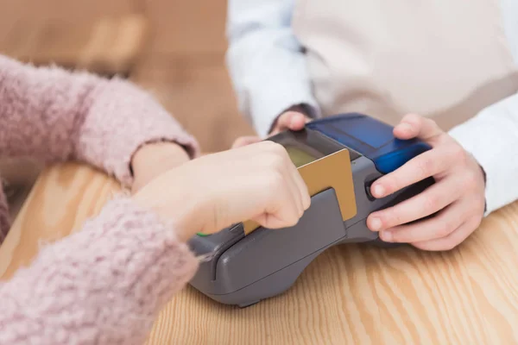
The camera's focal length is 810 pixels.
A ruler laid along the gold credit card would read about 83 mm.
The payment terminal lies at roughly 565 mm from the camera.
